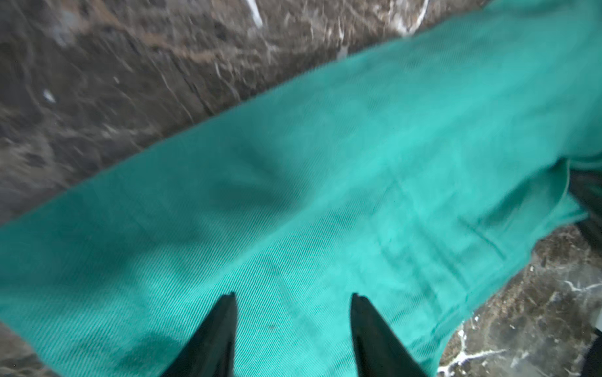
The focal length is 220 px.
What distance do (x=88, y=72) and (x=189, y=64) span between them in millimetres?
45

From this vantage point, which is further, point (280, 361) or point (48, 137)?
point (280, 361)

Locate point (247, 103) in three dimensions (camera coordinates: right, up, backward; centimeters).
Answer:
(-3.2, 4.7, -12.9)

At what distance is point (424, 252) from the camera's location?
0.564 feet

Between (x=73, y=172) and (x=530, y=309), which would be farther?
(x=530, y=309)

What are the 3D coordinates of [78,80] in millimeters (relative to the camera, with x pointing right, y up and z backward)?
(-106, 48, -102)

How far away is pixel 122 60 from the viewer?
0.350ft

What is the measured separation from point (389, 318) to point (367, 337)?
4.48 inches

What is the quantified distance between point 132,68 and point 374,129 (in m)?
0.141

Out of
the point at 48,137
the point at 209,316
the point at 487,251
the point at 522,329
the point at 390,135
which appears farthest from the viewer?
the point at 522,329

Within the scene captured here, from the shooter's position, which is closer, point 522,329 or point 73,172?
point 73,172

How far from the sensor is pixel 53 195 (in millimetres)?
106

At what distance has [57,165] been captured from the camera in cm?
10.5

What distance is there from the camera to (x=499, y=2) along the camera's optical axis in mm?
183

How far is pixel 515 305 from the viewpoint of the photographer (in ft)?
0.990

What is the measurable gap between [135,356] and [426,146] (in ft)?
0.699

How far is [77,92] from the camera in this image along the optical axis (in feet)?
0.336

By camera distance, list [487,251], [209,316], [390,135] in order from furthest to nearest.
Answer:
[487,251], [390,135], [209,316]

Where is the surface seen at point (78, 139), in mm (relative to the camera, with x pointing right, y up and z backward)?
(-109, 22, -106)

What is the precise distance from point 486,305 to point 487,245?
0.116 meters

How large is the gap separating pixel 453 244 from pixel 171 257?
8.04 inches

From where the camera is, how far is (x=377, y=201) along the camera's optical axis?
14.5 centimetres

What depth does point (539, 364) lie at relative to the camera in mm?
367
